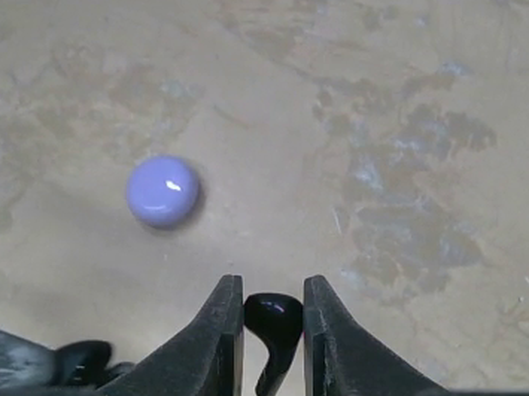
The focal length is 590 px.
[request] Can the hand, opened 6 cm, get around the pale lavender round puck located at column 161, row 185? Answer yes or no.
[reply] yes
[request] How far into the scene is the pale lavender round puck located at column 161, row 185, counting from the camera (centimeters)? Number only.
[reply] 39.3
